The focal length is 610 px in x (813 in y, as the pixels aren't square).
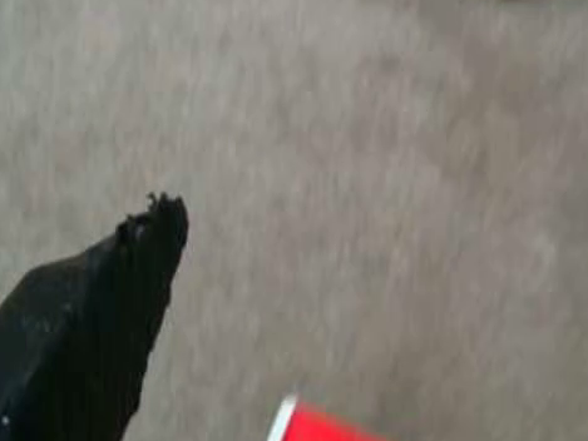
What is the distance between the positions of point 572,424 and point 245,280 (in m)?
0.170

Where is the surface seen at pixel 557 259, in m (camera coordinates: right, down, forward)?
(0.139, 0.016, 0.306)

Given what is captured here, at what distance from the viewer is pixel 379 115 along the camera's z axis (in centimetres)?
36.4

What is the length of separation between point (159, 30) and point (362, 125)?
14.7 cm

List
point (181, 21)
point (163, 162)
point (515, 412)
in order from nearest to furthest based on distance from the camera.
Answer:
point (515, 412) → point (163, 162) → point (181, 21)

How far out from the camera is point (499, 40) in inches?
15.08

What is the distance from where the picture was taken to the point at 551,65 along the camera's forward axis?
368 mm

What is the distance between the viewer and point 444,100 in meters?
0.363

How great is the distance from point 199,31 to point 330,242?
0.155m

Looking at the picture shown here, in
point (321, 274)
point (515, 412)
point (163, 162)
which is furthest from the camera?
point (163, 162)

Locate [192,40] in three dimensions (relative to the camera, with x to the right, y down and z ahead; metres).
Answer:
(-0.064, -0.088, 0.410)

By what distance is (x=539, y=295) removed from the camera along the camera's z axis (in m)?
0.298

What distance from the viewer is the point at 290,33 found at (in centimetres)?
40.4

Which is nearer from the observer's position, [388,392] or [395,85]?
[388,392]

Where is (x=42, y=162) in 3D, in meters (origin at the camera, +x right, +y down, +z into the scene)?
(-0.142, -0.025, 0.374)

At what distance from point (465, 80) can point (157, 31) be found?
20.2 centimetres

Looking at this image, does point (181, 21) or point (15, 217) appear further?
point (181, 21)

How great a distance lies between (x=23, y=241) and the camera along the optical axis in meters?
0.349

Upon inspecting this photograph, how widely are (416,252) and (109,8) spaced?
9.78 inches

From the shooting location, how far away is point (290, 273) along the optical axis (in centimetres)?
32.1

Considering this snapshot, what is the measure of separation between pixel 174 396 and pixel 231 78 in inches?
6.25

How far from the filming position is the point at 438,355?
0.291m

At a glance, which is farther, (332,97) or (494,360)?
(332,97)
